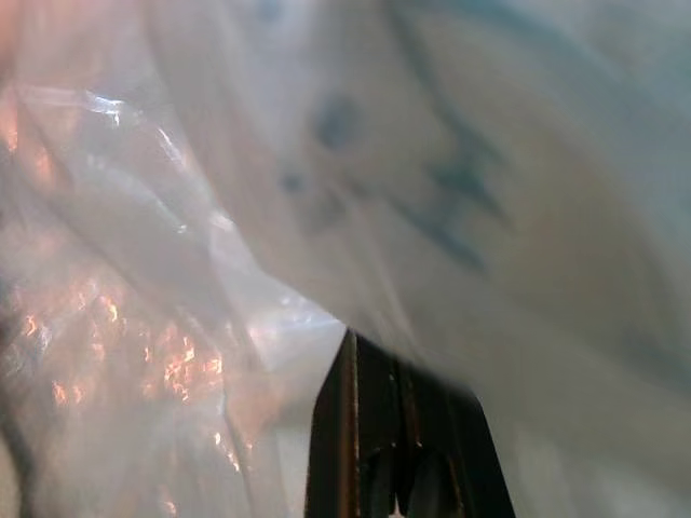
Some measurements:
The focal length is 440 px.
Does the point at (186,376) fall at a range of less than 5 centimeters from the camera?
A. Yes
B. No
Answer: B. No
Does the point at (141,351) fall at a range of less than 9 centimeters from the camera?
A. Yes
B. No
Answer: B. No
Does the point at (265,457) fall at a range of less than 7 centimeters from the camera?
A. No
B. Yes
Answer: A. No
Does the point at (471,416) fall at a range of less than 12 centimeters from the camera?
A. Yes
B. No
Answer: A. Yes
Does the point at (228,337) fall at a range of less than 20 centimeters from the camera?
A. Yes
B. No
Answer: A. Yes
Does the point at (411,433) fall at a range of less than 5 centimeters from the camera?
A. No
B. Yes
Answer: A. No
